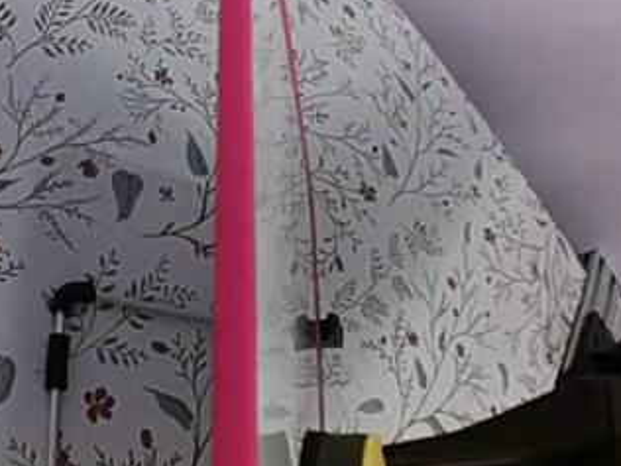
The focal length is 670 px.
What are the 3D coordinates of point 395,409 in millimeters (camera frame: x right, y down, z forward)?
(58, 117, 433)

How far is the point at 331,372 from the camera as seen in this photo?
1.341 ft

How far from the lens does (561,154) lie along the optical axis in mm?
738

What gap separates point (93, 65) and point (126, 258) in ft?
0.413

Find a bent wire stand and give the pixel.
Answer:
(54, 425)

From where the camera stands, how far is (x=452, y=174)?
612mm

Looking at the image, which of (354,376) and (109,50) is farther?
(354,376)

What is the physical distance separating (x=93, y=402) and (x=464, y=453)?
0.188 meters

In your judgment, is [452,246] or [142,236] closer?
[142,236]

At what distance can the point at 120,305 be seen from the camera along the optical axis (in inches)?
13.05

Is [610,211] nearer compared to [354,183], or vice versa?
[354,183]

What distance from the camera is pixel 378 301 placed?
1.528 ft

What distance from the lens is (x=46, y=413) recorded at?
0.281m

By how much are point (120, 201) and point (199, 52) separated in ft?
0.480

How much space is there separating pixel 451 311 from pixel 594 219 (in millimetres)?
337

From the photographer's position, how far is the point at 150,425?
315mm

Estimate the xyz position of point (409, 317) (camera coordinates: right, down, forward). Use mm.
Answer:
(72, 61, 482)

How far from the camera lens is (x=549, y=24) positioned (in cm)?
67.4
